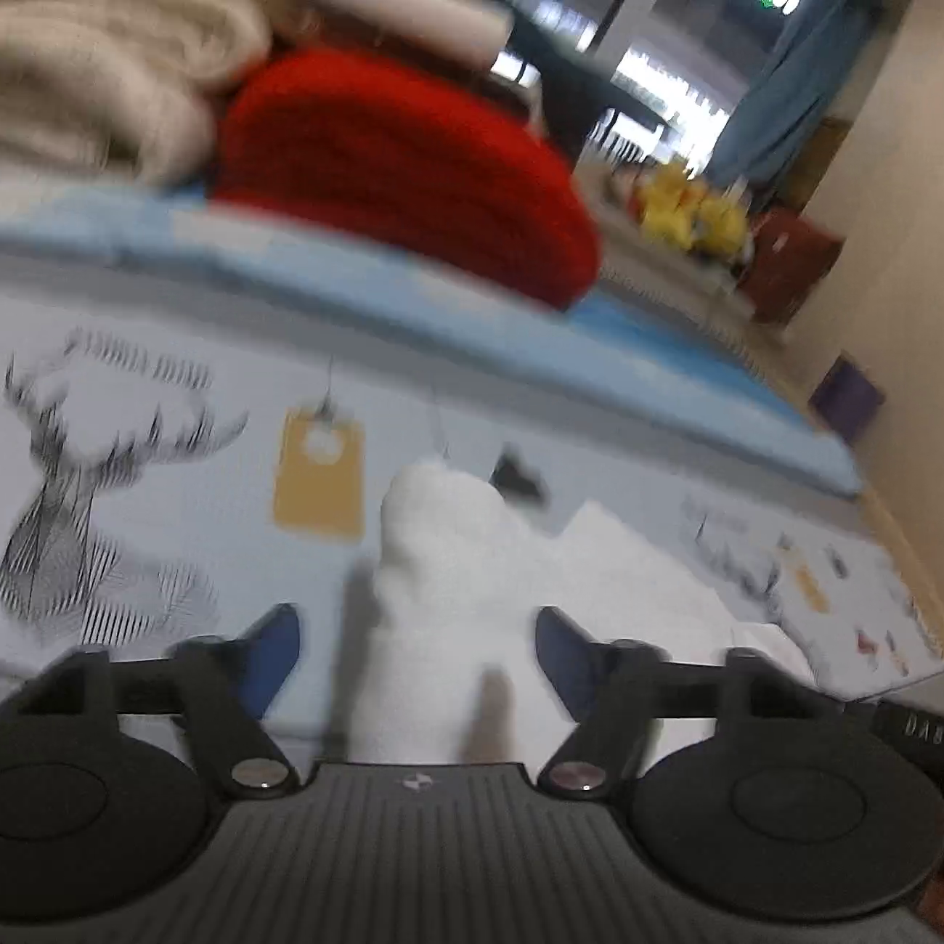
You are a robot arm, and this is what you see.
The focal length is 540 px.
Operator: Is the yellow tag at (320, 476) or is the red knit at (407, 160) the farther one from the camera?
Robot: The red knit.
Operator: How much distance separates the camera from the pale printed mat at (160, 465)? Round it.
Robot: Looks like 30 centimetres.
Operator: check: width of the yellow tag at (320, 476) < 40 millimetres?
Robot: no
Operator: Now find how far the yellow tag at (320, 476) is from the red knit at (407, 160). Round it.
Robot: Roughly 46 centimetres in a straight line.
